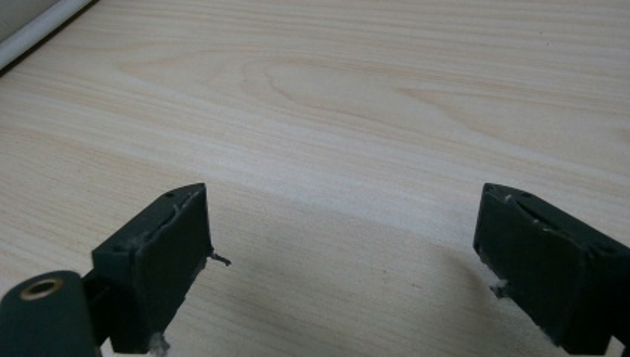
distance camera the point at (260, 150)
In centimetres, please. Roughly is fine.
14cm
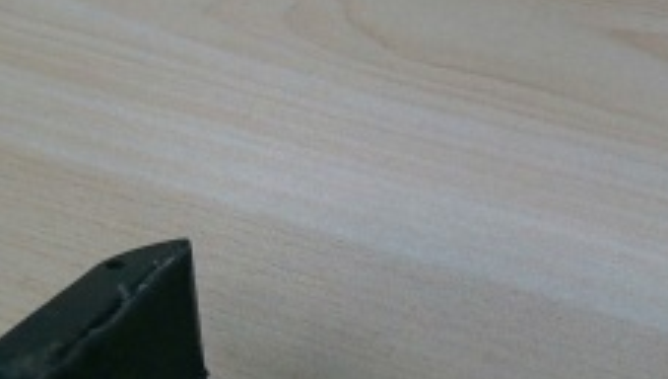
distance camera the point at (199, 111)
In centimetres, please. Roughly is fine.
15cm
